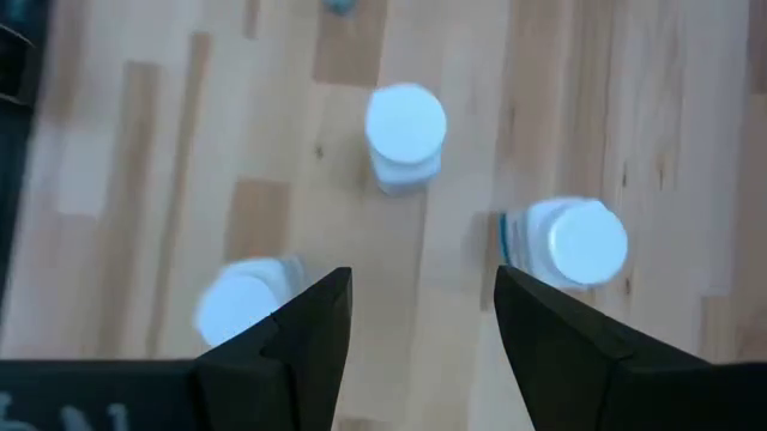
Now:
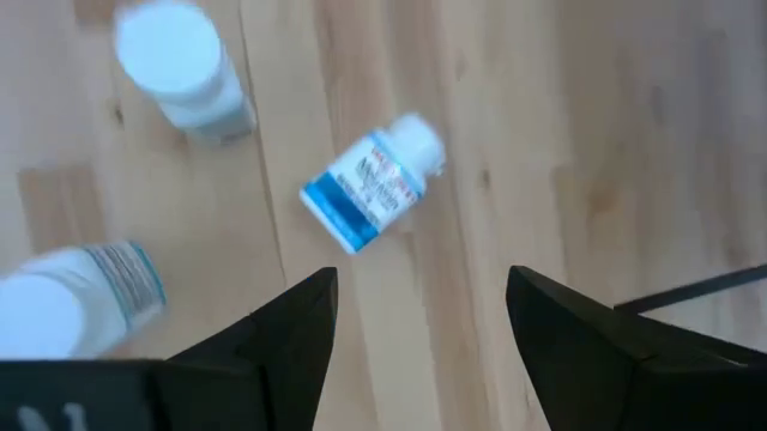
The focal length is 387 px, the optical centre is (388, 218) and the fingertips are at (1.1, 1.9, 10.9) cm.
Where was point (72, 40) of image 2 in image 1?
[307, 89]
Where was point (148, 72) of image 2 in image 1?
[384, 139]
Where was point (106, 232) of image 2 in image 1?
[282, 242]
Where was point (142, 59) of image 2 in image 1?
[383, 128]
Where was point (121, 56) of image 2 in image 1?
[368, 121]
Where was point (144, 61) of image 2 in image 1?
[384, 130]
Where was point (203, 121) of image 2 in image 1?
[400, 180]
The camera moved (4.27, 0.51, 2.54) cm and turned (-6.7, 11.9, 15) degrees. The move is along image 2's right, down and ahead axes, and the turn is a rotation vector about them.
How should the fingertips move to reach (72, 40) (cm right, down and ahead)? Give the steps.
In image 1: (307, 89)
Lens distortion: small
Without the rotation = (307, 89) rotated by (6.7, -11.9, -15) degrees = (170, 64)
Shift in x = 170 − 72 = 98 px
Pixels from centre = 170 − 388 = -218 px
Depth = (focal length × move right − pixels from centre × move ahead) / shift = (387 × 4.27 − (-218) × 2.54) / 98 = (1652.49 − (-553.72)) / 98 = 2206.21 / 98 = 22.5 cm
Right of the camera ≈ -18.7 cm
Down from the camera ≈ -10.5 cm
From the fingertips = (right, down, depth) − fingertips = (-18.7, -10.5, 22.5) − (1.1, 1.9, 10.9) = (-19.8, -12.4, 11.6) cm
Would closing now pinch that exact spot? no
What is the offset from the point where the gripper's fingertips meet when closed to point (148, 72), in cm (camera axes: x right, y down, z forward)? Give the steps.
In image 1: (384, 139)
Lens distortion: small
Without the rotation = (384, 139) rotated by (6.7, -11.9, -15) degrees = (274, 103)
Shift in x = 274 − 148 = 126 px
Pixels from centre = 274 − 388 = -114 px
Depth = (focal length × move right − pixels from centre × move ahead) / shift = (387 × 4.27 − (-114) × 2.54) / 126 = (1652.49 − (-289.56)) / 126 = 1942.05 / 126 = 15.4 cm
Right of the camera ≈ -9.7 cm
Down from the camera ≈ -5.9 cm
From the fingertips = (right, down, depth) − fingertips = (-9.7, -5.9, 15.4) − (1.1, 1.9, 10.9) = (-10.8, -7.8, 4.5) cm
Would closing now pinch that exact spot? no
